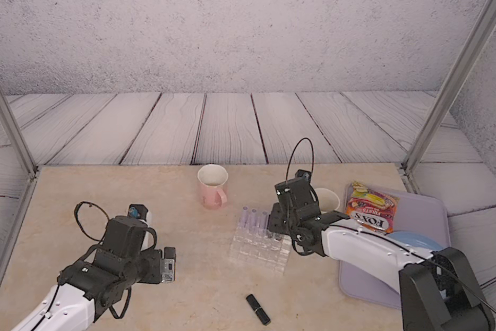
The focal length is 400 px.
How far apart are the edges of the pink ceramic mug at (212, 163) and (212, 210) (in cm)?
12.8
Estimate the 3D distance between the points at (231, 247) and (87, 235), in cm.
43.5
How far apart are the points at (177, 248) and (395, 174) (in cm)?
70.7
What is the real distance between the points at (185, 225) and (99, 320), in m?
0.529
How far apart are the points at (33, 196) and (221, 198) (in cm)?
56.0
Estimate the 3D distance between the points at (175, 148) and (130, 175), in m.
0.159
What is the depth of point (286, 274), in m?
0.990
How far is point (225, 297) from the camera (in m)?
0.954
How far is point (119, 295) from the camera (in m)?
0.619
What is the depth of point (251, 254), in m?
1.006
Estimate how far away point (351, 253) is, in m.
0.626
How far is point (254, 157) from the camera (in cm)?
125.0
